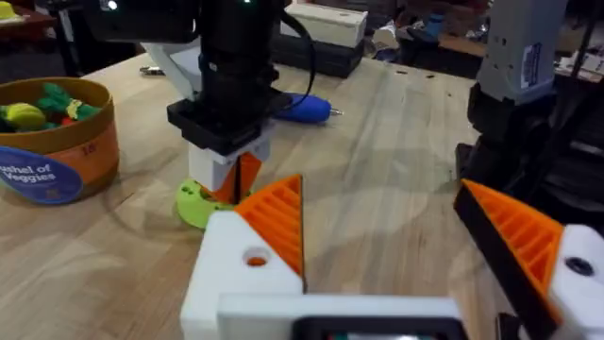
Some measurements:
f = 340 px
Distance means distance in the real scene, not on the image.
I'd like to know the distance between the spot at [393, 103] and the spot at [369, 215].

0.364m

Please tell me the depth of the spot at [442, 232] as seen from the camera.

0.409m

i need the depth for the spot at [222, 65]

0.262m

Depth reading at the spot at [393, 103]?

0.708m

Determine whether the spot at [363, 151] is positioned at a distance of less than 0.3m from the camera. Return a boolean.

false

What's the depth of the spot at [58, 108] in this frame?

0.397m

